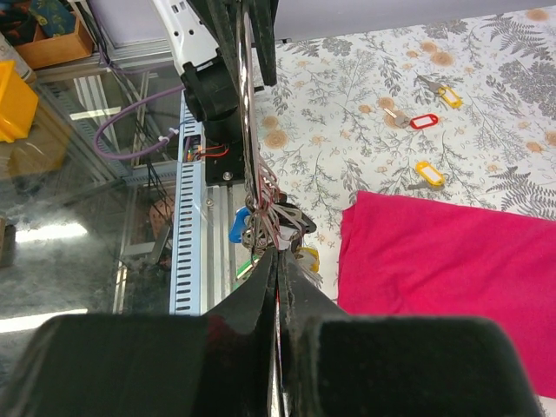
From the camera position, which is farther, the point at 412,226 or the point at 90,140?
the point at 90,140

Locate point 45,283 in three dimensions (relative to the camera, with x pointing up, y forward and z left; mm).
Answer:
(-99, 468, 327)

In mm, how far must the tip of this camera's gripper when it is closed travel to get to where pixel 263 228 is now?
19

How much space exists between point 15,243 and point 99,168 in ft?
0.54

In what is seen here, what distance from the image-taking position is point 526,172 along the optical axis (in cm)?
49.2

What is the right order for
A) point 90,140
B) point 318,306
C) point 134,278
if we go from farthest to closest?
point 90,140
point 134,278
point 318,306

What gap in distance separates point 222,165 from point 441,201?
0.33 meters

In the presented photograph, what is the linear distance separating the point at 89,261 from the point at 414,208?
1.500 feet

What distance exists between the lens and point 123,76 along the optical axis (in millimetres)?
678

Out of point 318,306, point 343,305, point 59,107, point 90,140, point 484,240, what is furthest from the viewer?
point 59,107

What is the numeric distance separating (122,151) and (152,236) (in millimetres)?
185

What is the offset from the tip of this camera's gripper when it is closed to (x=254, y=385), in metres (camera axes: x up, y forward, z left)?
(-0.011, -0.092, 0.004)

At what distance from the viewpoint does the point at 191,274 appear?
457mm

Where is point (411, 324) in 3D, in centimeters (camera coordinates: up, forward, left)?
(-1.1, 3.4, -1.3)

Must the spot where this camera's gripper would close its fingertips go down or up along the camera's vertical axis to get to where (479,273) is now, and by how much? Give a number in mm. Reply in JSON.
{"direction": "down", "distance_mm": 55}

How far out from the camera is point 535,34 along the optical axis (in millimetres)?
638

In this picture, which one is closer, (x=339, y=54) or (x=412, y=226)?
(x=412, y=226)

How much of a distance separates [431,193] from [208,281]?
33.7 cm

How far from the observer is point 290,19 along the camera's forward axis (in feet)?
2.32

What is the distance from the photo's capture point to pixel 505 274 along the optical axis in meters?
0.41

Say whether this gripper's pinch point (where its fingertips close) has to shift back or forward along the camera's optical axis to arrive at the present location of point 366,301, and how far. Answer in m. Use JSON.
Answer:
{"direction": "forward", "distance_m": 0.252}

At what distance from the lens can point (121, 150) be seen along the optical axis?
22.81 inches

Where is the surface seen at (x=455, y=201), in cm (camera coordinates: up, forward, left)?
(1.6, 47.9, -24.7)

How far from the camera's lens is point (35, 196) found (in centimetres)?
54.4

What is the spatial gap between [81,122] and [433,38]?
0.69 meters

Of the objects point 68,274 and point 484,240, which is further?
point 68,274

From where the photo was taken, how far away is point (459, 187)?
1.607ft
